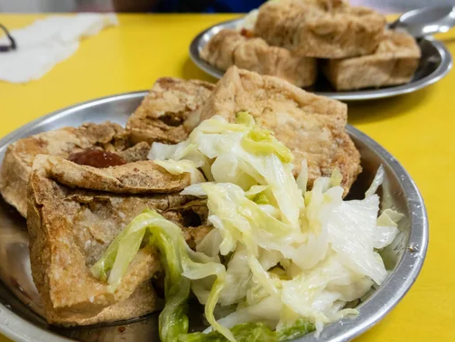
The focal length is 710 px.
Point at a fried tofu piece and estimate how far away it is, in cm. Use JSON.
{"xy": [83, 244], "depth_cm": 28.2}
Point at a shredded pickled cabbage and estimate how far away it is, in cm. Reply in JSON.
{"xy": [257, 242], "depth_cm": 27.7}
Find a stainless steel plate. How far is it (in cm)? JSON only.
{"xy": [421, 79], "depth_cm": 49.8}
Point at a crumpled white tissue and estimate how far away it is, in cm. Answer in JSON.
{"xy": [32, 48], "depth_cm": 61.9}
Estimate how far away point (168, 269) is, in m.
0.282
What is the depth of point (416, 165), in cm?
40.7
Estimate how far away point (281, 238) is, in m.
0.277
